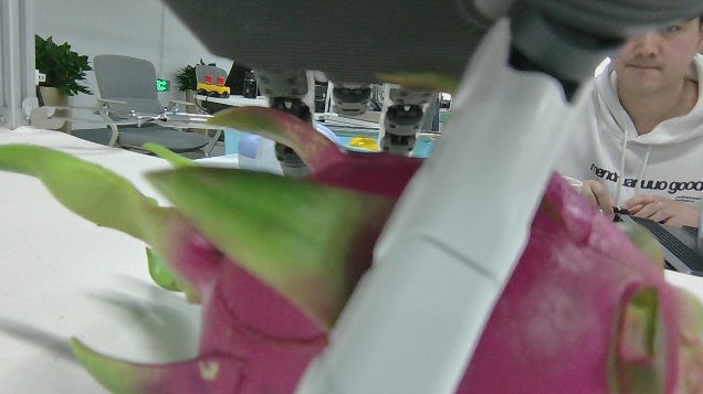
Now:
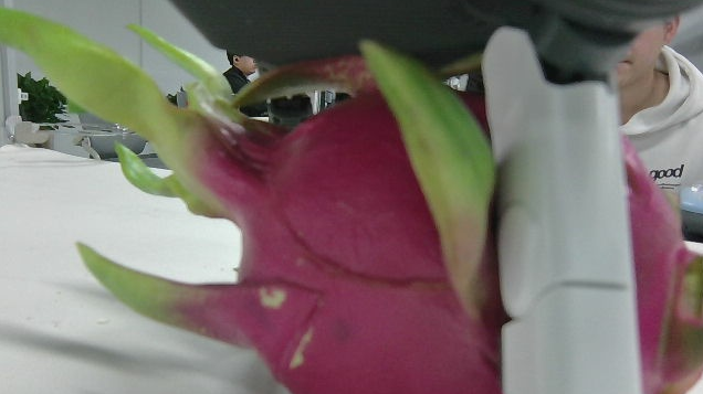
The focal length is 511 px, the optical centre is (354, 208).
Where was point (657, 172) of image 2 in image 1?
[677, 184]
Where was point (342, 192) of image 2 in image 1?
hidden
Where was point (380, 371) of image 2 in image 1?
out of view
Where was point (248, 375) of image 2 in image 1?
out of view
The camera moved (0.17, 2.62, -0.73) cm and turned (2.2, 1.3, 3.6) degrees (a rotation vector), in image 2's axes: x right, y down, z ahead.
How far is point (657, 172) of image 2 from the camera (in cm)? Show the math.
Match in image 1: (677, 184)
Lens distortion: small
With the camera's turn undone = (677, 184) rotated by (-2.2, -1.3, -3.6) degrees = (659, 184)
Disparity in y = 184 - 172 = 12 px
Pixels from centre = 184 - 208 = -24 px
Depth = (focal length * move down - pixels from centre * move ahead) / disparity = (511 * 2.62 - (-24) * (-0.73)) / 12 = (1338.82 - 17.52) / 12 = 1321.3 / 12 = 110.1 cm
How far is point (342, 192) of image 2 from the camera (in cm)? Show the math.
Match in image 1: hidden, so can't triangulate
Depth: about 9.3 cm
